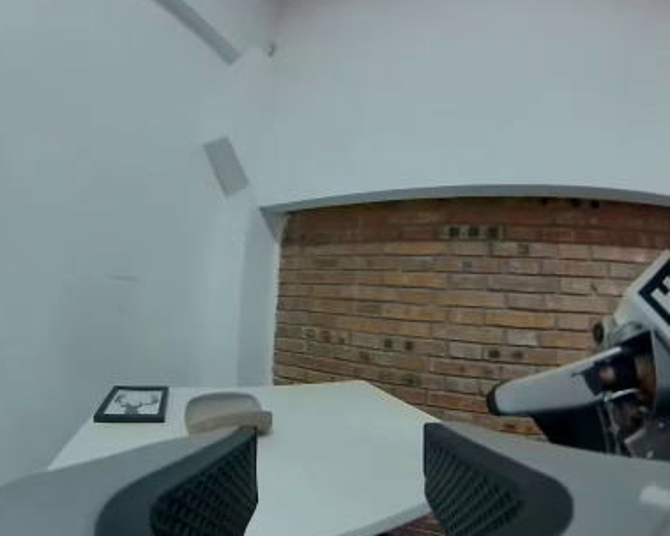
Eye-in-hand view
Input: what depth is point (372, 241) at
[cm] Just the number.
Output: 101.1
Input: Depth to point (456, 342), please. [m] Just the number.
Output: 0.818
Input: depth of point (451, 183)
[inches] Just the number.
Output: 30.5
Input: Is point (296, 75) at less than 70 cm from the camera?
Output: no
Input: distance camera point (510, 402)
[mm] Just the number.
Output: 148
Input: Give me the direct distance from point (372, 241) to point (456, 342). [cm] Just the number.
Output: 47.9
